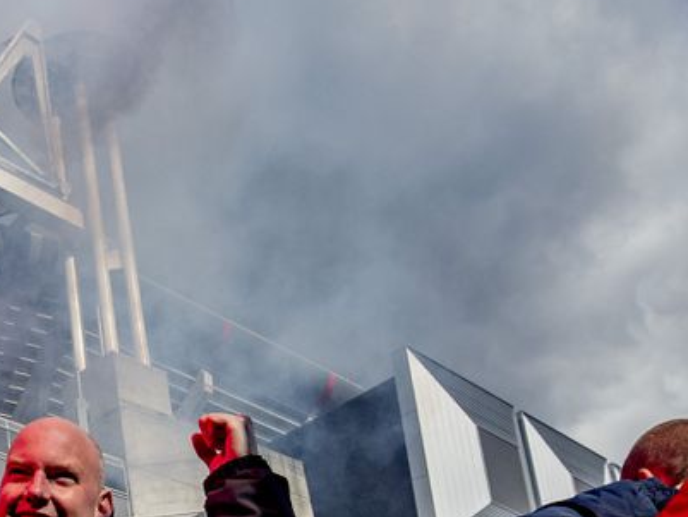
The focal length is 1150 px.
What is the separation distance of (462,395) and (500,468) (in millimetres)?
2534

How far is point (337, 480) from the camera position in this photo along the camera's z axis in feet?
135

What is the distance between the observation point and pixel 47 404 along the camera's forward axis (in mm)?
29475

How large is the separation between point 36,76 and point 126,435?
11316 millimetres

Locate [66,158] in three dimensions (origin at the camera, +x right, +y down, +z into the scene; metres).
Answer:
(-7.49, -2.76, 30.80)

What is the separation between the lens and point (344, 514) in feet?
132

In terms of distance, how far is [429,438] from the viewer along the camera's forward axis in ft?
117

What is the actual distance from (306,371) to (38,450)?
138ft

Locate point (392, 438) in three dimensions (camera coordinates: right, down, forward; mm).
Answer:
(1539, 6153, 40238)

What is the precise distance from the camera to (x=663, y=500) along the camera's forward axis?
2.45 metres

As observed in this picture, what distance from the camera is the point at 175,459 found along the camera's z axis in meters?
24.8

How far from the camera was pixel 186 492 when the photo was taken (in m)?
24.5

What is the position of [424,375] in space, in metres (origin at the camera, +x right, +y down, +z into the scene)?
(2.35, 3.62, 36.75)

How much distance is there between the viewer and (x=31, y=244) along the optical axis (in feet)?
91.9

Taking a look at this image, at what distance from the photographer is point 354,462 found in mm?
40855
